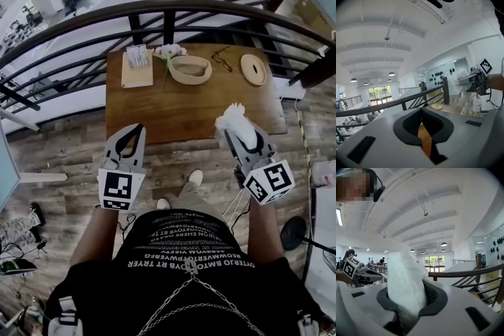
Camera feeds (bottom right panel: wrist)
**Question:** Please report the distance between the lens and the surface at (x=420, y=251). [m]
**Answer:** 7.13 meters

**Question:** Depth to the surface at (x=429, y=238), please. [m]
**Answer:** 5.45 meters

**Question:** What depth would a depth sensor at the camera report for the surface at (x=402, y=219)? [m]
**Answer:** 2.68 meters

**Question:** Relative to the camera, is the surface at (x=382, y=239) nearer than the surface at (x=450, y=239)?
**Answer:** yes

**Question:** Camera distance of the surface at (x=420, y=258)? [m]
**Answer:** 7.09 meters

